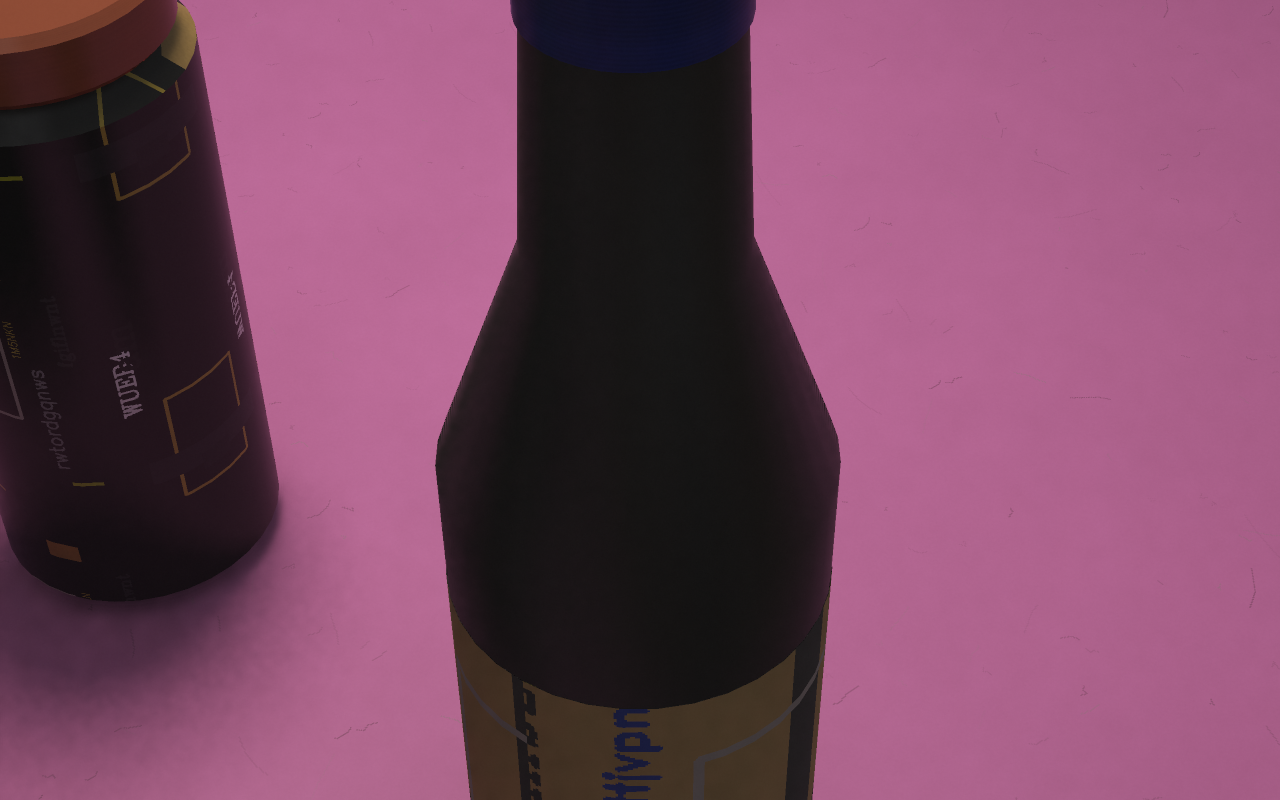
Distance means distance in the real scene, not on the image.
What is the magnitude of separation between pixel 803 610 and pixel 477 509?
2.01 inches

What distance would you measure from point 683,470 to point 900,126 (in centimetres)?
34.9

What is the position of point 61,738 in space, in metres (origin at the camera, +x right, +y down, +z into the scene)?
(-0.125, 0.073, 0.429)

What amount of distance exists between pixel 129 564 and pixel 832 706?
0.159 metres

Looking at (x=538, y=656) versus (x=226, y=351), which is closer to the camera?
(x=538, y=656)

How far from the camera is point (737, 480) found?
270 millimetres

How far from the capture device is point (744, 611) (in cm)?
28.0

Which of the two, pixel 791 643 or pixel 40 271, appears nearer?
pixel 791 643

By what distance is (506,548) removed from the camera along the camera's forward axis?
0.276 metres

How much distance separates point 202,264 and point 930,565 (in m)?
0.180

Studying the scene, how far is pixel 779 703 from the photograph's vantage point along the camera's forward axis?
0.988ft

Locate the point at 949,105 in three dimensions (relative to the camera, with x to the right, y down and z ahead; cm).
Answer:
(9.4, -8.9, 60.3)

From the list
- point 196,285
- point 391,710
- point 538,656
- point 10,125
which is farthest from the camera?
point 391,710

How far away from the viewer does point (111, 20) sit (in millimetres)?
362

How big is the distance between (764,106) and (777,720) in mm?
330

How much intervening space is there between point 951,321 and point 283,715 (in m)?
0.207

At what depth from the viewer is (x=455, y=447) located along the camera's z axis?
0.931ft

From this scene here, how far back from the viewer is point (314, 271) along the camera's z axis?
546 millimetres

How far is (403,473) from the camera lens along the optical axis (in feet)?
1.600

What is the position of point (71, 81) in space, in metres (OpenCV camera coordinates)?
(-0.104, -0.058, 0.363)

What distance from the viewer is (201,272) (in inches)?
16.05

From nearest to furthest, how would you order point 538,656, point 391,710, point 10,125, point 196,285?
point 538,656, point 10,125, point 196,285, point 391,710

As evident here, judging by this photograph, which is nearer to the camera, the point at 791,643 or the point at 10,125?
the point at 791,643
